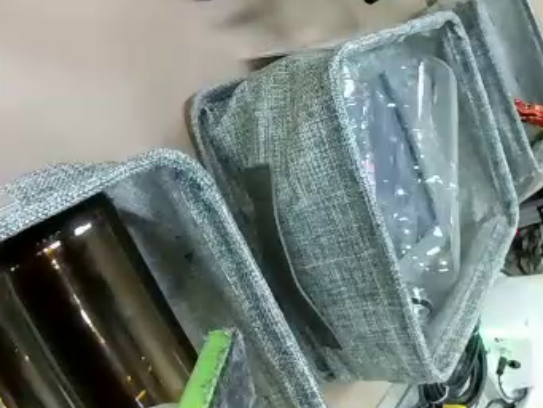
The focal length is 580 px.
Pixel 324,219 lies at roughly 32.2 cm from the camera.
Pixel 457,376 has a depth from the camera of 77.9 cm.
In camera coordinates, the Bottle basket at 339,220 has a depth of 32.0 cm.
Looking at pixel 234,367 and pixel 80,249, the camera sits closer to pixel 234,367.
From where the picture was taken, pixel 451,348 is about 37.6 cm away.
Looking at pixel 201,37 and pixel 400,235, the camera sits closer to pixel 201,37.
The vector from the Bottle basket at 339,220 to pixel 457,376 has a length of 56.7 cm.
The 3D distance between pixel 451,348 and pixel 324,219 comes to 14.1 cm.
